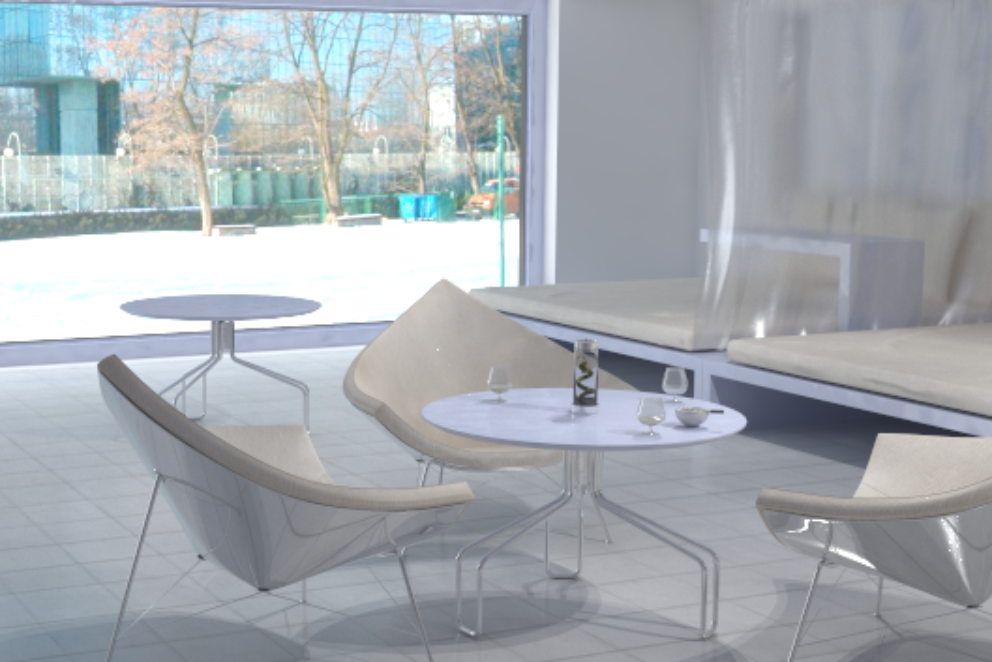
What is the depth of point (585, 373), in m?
4.269
